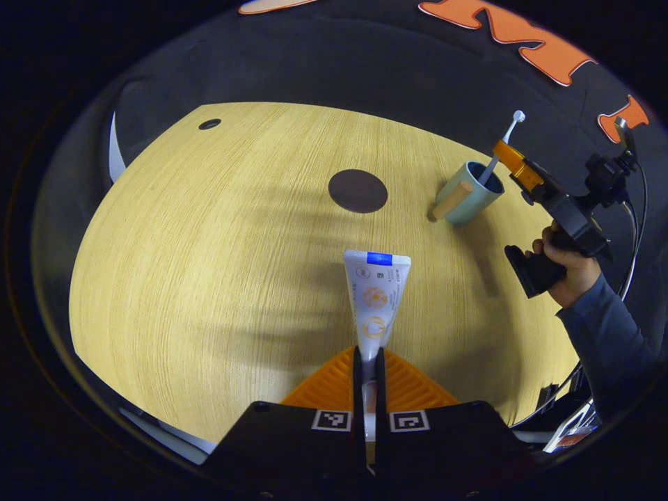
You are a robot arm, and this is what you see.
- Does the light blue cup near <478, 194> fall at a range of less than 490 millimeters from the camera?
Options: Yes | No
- Yes
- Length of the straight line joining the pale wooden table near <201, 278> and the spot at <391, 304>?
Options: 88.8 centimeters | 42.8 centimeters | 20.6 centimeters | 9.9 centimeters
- 20.6 centimeters
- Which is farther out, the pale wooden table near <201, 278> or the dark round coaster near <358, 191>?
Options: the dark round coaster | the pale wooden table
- the dark round coaster
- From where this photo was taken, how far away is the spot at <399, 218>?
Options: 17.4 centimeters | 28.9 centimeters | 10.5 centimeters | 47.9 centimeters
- 28.9 centimeters
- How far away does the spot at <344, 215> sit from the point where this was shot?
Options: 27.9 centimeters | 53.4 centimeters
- 27.9 centimeters
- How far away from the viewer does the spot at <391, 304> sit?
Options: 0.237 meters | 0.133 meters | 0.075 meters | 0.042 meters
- 0.133 meters
